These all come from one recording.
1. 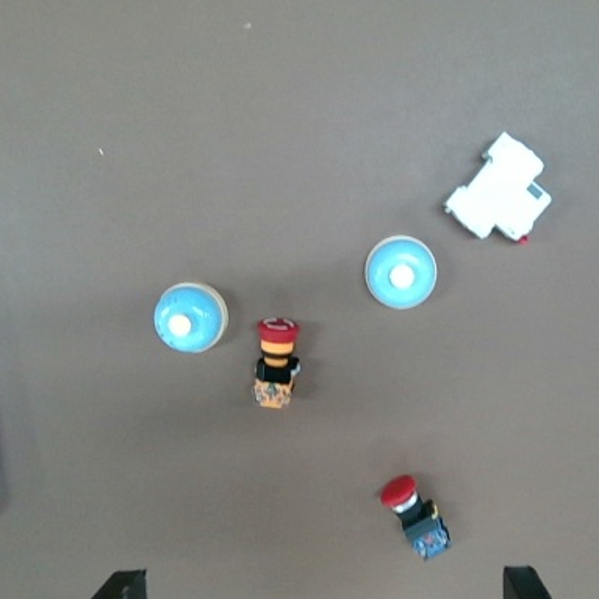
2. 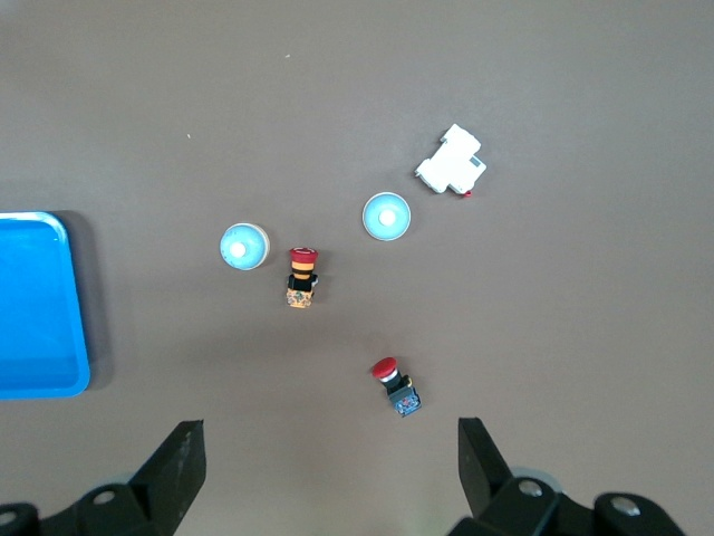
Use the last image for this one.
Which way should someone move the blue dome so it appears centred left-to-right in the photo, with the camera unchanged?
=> Right
